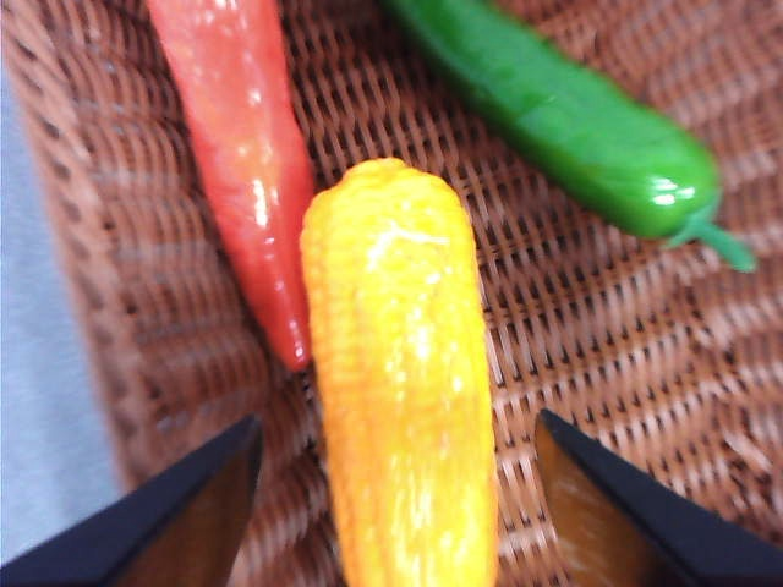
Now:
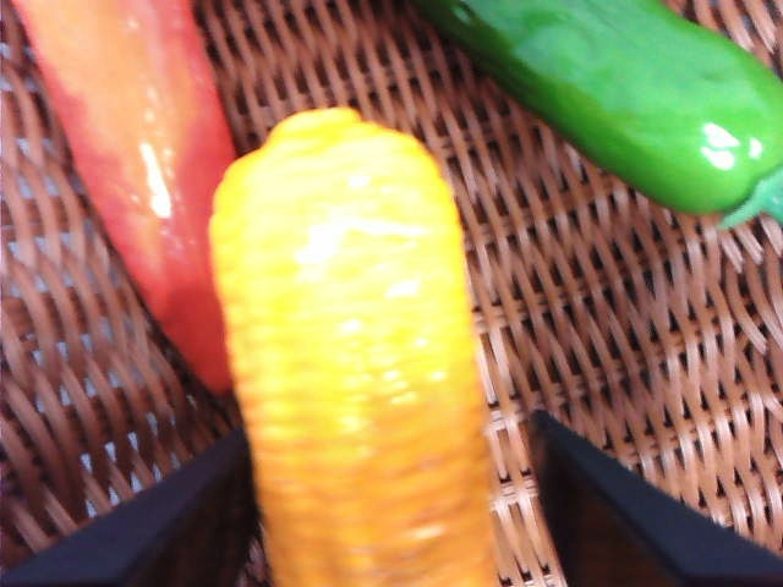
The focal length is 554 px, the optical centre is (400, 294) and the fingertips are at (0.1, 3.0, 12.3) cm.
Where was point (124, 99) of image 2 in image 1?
[245, 147]
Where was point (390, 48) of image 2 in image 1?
[425, 114]
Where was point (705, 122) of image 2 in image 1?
[651, 173]
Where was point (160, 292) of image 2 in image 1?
[258, 286]
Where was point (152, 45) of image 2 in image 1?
[266, 112]
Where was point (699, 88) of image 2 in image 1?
[645, 150]
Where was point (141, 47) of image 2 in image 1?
[261, 113]
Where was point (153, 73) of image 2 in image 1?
[267, 131]
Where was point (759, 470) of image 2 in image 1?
[708, 441]
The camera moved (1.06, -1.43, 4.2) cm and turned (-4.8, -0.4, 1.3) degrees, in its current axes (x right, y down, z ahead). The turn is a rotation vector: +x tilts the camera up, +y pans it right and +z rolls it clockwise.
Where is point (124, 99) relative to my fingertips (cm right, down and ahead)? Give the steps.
Match in image 1: (245, 147)
Lens distortion: small
Corrected for the turn = (245, 147) rotated by (4.8, 0.4, -1.3) degrees = (241, 100)
Shift in x = 241 - 124 = 117 px
Pixels from centre = 241 - 400 = -159 px
Depth = (focal length * move right - pixels from centre * move ahead) / shift = (554 * 1.06 - (-159) * 4.2) / 117 = (587.24 - (-667.8)) / 117 = 1255.04 / 117 = 10.7 cm
Right of the camera = (x - centre x) * depth / focal length = (124 - 400) * 10.7 / 554 = -5.3 cm
Down from the camera = (y - centre y) * depth / focal length = (99 - 294) * 10.7 / 554 = -3.8 cm
Offset = (right, down, depth) - fingertips = (-5.3, -3.8, 10.7) - (0.1, 3.0, 12.3) = (-5.4, -6.8, -1.6) cm
Between the fingers? no
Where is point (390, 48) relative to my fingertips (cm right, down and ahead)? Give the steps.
Match in image 1: (425, 114)
Lens distortion: small
Corrected for the turn = (425, 114) rotated by (4.8, 0.4, -1.3) degrees = (425, 60)
Shift in x = 425 - 390 = 35 px
Pixels from centre = 425 - 400 = 25 px
Depth = (focal length * move right - pixels from centre * move ahead) / shift = (554 * 1.06 - 25 * 4.2) / 35 = (587.24 - 105) / 35 = 482.24 / 35 = 13.8 cm
Right of the camera = (x - centre x) * depth / focal length = (390 - 400) * 13.8 / 554 = -0.2 cm
Down from the camera = (y - centre y) * depth / focal length = (48 - 294) * 13.8 / 554 = -6.1 cm
Offset = (right, down, depth) - fingertips = (-0.2, -6.1, 13.8) - (0.1, 3.0, 12.3) = (-0.3, -9.1, 1.5) cm
Between the fingers? no
